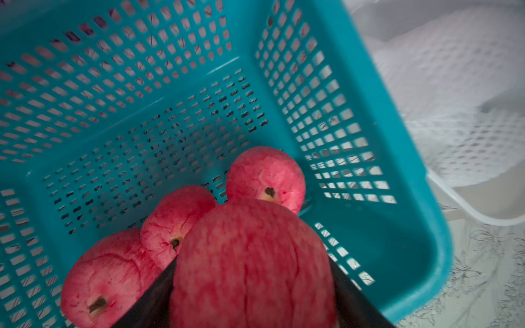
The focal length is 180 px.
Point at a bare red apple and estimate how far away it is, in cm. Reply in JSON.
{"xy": [252, 277], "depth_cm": 5.9}
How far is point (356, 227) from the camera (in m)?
0.155
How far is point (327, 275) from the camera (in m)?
0.067
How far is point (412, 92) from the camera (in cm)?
13.3
